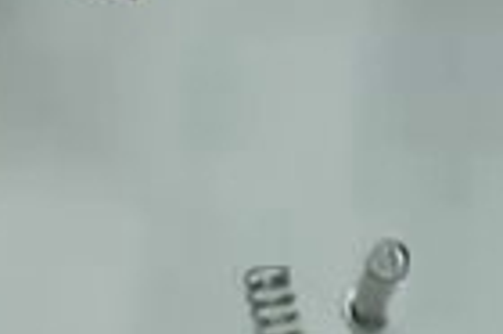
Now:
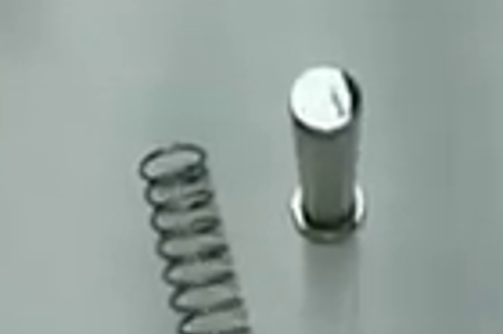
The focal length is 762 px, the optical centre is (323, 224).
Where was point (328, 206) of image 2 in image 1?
[371, 312]
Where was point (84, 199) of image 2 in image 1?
[195, 292]
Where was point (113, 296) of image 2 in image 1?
out of view
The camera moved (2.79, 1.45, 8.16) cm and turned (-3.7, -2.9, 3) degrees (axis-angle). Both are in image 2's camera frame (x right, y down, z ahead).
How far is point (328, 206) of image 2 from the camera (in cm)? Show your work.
Match in image 1: (371, 312)
Lens distortion: small
Without the rotation = (371, 312) rotated by (3.7, 2.9, -3) degrees = (413, 259)
Shift in x = 413 - 328 = 85 px
Pixels from centre = 413 - 323 = 90 px
Depth = (focal length * move right - pixels from centre * move ahead) / shift = (762 * 2.79 - 90 * 8.16) / 85 = (2125.98 - 734.4) / 85 = 1391.58 / 85 = 16.4 cm
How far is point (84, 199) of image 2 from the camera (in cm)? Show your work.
Match in image 1: (195, 292)
Lens distortion: too large to triangulate
Depth ≈ 17.7 cm
